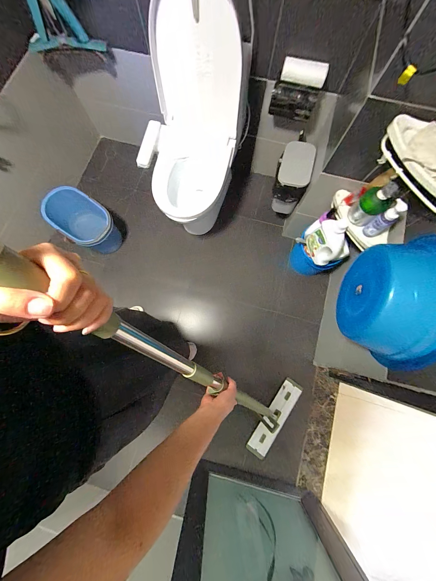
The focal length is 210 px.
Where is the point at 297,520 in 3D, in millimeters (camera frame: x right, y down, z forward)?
(358, 1033, 957)

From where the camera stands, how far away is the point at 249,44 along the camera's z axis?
89.6 cm

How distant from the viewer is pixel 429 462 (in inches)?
53.37

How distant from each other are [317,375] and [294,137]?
1382mm

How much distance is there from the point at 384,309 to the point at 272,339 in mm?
821

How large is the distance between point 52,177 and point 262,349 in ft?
5.570

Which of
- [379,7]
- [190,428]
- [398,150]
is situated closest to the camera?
[190,428]

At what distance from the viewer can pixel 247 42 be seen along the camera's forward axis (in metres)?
0.887

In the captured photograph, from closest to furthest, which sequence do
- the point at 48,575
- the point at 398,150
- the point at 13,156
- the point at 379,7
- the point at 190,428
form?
1. the point at 48,575
2. the point at 190,428
3. the point at 398,150
4. the point at 379,7
5. the point at 13,156

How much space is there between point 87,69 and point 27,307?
5.740 feet

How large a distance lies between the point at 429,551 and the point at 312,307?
1.387 meters

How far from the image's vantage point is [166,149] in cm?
113.2

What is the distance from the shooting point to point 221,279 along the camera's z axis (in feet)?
5.158

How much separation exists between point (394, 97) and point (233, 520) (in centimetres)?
173.7

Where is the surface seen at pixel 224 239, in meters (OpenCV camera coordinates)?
(0.046, -0.375, 1.574)

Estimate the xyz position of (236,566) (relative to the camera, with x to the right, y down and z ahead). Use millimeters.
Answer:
(73, 1101, 849)

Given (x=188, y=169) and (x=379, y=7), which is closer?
(x=379, y=7)

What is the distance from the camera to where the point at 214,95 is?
107.3 cm

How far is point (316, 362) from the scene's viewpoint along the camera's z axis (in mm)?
1286

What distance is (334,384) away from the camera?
4.131ft

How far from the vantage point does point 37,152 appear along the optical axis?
121.2cm

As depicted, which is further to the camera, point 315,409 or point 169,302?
point 169,302
